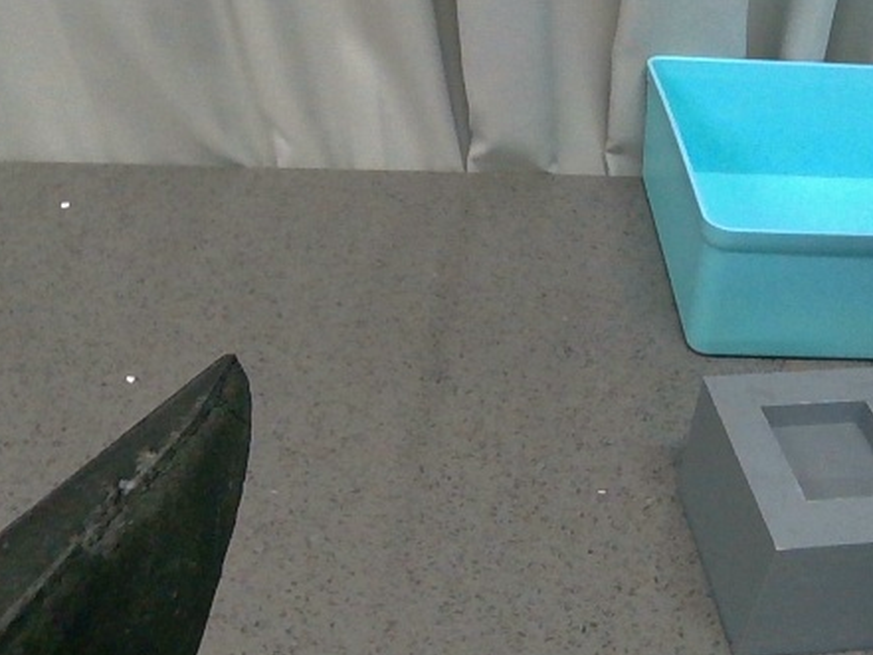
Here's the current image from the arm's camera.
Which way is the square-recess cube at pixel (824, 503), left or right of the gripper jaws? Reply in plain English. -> In the photo, the square-recess cube at pixel (824, 503) is found to the right of the gripper.
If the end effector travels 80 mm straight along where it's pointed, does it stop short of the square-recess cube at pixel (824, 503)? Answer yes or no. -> Yes
